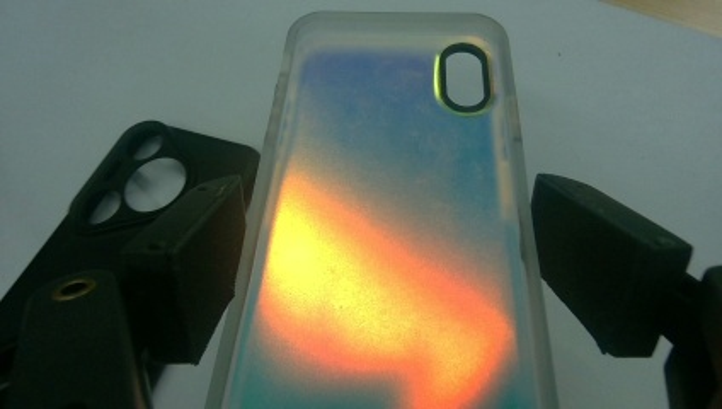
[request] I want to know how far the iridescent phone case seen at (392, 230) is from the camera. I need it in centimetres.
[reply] That's 8.5 centimetres.
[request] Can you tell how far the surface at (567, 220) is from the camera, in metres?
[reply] Estimated at 0.086 metres.
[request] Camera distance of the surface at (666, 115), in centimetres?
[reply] Its depth is about 17.3 centimetres.
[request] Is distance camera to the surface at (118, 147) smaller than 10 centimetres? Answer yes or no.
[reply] no
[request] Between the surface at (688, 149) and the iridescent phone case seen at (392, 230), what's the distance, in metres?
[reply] They're about 0.162 metres apart.
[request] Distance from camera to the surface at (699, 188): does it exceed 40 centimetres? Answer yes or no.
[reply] no
